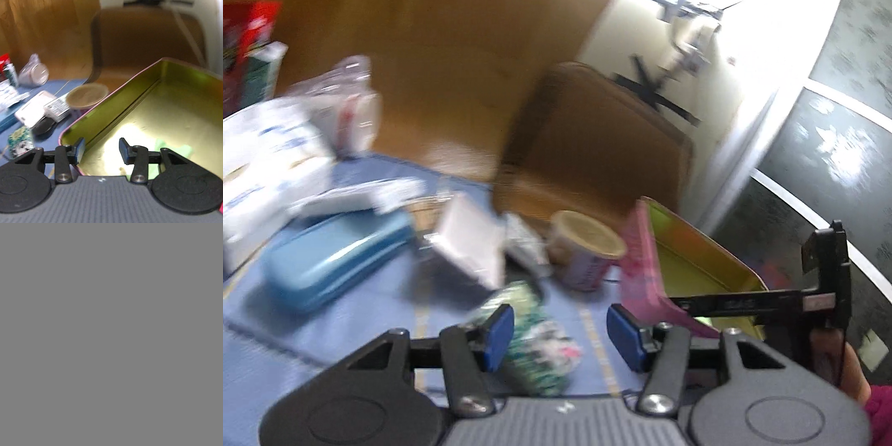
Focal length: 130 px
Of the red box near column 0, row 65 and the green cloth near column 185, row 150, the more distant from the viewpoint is the red box.
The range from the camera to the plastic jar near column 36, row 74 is 42.4 cm.
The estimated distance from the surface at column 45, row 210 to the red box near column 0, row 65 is 66.5 cm.
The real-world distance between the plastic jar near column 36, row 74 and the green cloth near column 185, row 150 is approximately 52.7 cm.
